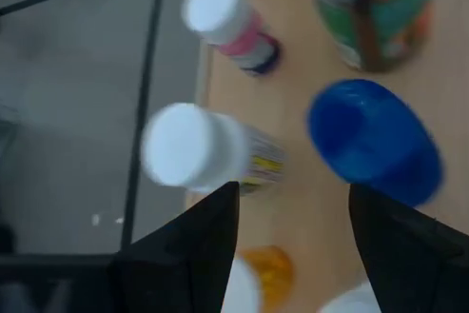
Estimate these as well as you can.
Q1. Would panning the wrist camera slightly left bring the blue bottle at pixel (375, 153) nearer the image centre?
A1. no

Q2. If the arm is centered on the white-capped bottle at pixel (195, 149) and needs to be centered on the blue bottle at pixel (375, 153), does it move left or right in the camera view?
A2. right

